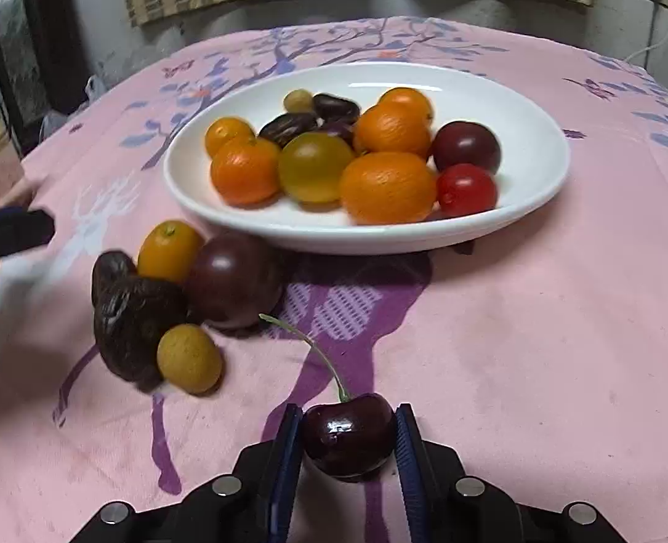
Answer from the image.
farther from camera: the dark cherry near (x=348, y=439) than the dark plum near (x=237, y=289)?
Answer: no
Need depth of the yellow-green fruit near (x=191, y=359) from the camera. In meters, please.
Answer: 0.132 meters
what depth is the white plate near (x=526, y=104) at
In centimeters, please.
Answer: 23.6 centimeters
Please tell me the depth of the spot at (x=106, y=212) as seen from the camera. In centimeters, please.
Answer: 25.5 centimeters
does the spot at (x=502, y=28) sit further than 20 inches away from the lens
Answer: yes
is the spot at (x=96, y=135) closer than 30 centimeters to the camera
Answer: no
